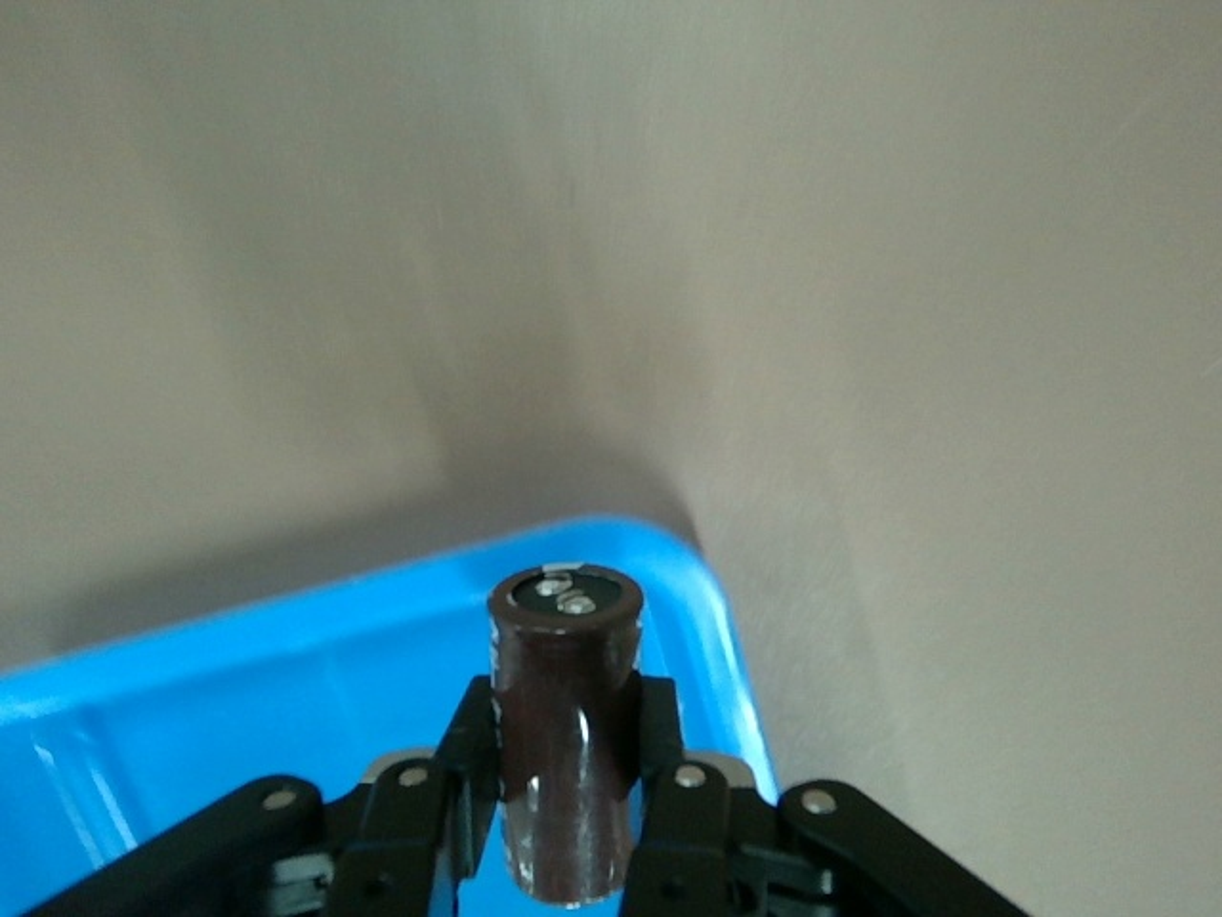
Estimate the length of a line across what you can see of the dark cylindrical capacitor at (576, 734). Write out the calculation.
Real size ~ 2.6 cm
Endpoints: (498, 732), (636, 736)
Size in the image = sqrt((636 - 498)**2 + (736 - 732)**2) = 138 px
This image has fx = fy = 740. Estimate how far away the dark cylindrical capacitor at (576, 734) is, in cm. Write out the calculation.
Distance from the camera = focal length * real size / size in the image = 740 * 2.6 / 138 = 13.9 cm
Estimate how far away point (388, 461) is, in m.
0.231
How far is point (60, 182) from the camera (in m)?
0.215
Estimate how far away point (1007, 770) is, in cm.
24.7
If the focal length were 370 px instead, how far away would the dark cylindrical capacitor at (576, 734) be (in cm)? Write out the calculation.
Distance from the camera = focal length * real size / size in the image = 370 * 2.6 / 138 = 7.0 cm
